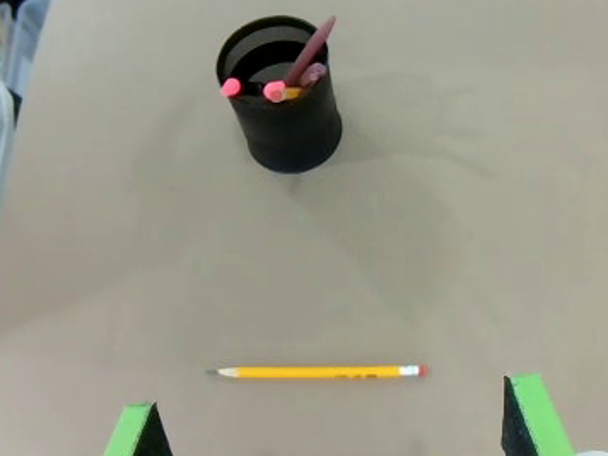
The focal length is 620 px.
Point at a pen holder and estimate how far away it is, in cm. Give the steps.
Position in the image: (294, 135)
Edges: (253, 23), (318, 164)
Span in the image = √((318 − 253)² + (164 − 23)²) = 155 px
Real span ≈ 12.4 cm
Distance from the camera = focal length × real span ÷ span in the image = 620 × 12.4 ÷ 155 = 49.6 cm
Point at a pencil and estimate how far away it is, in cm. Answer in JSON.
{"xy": [245, 373], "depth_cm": 45.0}
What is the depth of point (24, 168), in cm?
54.9
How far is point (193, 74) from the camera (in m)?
0.561
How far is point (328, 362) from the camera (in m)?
0.449
